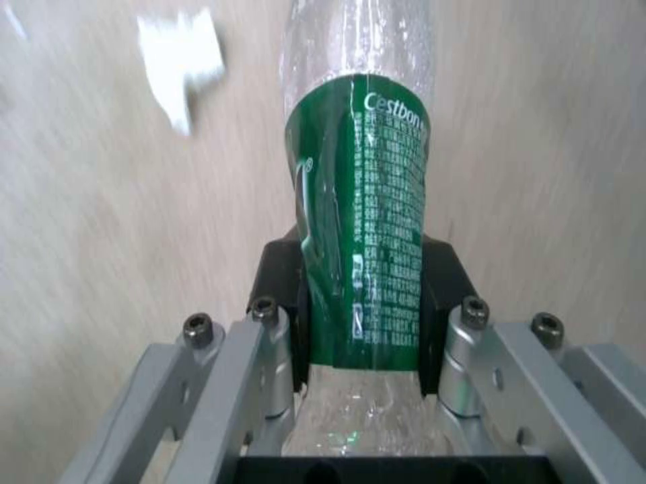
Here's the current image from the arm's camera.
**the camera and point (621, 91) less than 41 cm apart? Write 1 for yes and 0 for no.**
1

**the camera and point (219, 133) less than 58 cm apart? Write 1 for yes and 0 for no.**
1

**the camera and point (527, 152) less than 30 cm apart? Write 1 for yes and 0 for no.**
1

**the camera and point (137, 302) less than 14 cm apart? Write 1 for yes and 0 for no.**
0

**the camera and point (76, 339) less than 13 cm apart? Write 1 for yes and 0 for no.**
0

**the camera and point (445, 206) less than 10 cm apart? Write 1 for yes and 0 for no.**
0

